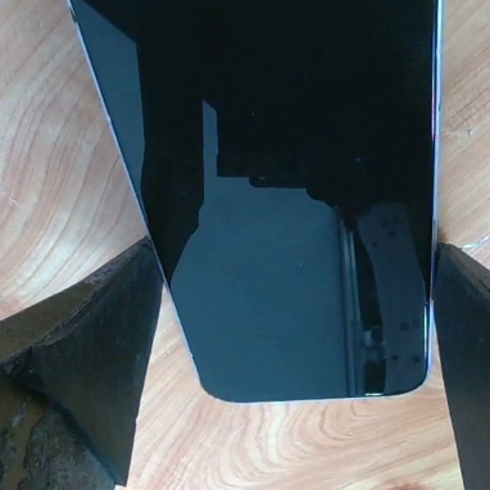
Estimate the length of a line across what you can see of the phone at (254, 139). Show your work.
Physical size ≈ 7.1 cm
Endpoints: (116, 139), (438, 139)
Size in the image = 438 - 116 = 322 px
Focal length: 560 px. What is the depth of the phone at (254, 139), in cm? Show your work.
Distance from the camera = focal length × physical size / size in the image = 560 × 7.1 / 322 = 12.3 cm
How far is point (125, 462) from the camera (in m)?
0.112
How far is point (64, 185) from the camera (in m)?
0.142
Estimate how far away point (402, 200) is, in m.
0.131
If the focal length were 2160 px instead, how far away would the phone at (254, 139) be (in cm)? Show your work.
Distance from the camera = focal length × physical size / size in the image = 2160 × 7.1 / 322 = 47.6 cm
